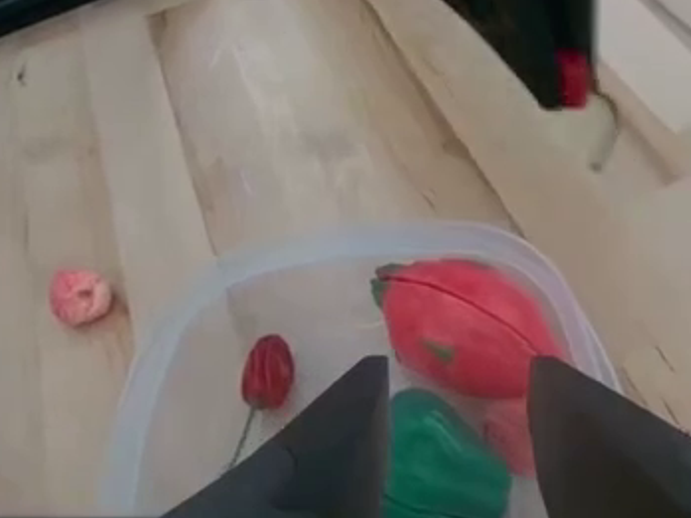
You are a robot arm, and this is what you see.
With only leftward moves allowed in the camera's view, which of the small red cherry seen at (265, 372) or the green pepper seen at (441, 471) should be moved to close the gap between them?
The green pepper.
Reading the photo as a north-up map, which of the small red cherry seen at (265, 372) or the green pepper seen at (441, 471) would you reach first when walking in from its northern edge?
The small red cherry.
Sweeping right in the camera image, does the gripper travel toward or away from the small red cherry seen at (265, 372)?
Away from.
